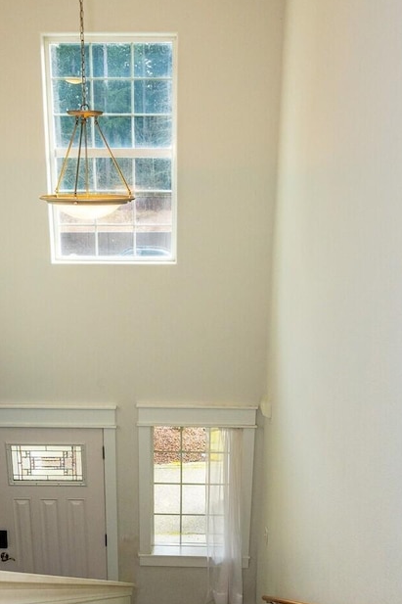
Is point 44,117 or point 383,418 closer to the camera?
point 383,418

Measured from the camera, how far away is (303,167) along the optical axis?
4.07 m

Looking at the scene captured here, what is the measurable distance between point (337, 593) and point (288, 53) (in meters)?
3.33

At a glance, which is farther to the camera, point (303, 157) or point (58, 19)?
point (58, 19)

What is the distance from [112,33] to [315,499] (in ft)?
11.1

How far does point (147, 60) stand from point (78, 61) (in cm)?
48

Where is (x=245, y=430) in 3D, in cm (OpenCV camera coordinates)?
(36, 103, 565)

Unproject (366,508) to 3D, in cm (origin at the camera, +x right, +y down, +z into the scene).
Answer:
(60, 75, 254)

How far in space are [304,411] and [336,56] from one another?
1.79m

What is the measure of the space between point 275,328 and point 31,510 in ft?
8.58

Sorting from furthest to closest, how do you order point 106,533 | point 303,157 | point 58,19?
point 106,533
point 58,19
point 303,157

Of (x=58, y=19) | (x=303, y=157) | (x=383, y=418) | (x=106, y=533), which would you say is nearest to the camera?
(x=383, y=418)

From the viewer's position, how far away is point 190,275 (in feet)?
17.6

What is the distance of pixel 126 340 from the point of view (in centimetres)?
547

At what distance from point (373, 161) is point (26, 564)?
15.5 feet

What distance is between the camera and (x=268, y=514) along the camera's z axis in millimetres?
5284

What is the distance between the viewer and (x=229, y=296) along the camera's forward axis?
5.39 m

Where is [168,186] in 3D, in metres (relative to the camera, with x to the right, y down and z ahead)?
(-0.24, -0.85, 5.34)

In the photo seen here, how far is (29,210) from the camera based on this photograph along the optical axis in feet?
16.9

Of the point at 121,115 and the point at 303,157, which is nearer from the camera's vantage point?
the point at 303,157

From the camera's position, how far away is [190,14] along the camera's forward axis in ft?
16.3

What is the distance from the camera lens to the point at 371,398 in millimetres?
2520

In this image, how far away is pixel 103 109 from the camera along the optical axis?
5.22m
